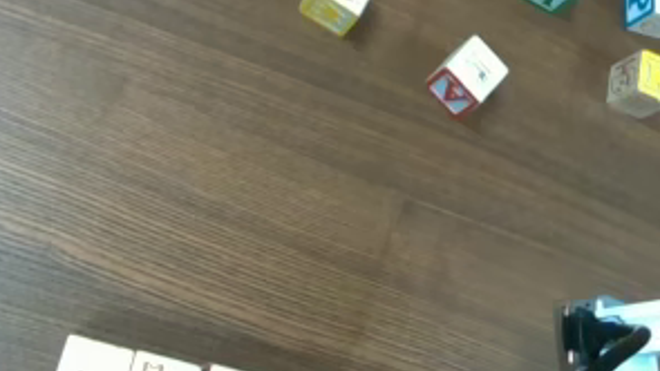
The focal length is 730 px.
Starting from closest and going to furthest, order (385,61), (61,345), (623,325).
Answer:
(623,325) → (61,345) → (385,61)

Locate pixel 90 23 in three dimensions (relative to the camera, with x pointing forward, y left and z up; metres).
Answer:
(0.377, 0.122, 0.083)

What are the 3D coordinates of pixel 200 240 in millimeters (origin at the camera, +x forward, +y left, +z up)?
(369, 66, -28)

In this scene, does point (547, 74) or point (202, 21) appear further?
point (547, 74)

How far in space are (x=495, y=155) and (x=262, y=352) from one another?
184 mm

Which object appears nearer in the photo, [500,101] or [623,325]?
[623,325]

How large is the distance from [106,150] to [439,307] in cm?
19.7

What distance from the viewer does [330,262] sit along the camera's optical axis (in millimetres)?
389

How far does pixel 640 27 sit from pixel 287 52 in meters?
0.250

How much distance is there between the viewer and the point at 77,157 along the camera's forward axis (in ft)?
1.179

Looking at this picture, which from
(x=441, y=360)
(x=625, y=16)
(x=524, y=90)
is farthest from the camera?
(x=625, y=16)

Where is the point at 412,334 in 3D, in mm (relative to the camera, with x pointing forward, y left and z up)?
(395, -45, -82)

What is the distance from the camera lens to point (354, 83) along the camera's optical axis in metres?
0.419

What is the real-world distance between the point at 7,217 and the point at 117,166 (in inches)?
2.22

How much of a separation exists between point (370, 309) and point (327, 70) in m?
0.136

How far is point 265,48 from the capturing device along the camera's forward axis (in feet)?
1.330

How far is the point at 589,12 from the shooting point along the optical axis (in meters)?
0.489

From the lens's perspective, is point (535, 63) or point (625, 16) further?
point (625, 16)

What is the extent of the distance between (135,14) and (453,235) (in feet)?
0.694

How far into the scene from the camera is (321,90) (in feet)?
1.348

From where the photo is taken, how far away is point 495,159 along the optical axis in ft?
1.437

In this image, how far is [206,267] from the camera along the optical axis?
0.367 meters

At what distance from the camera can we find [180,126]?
38.0 centimetres
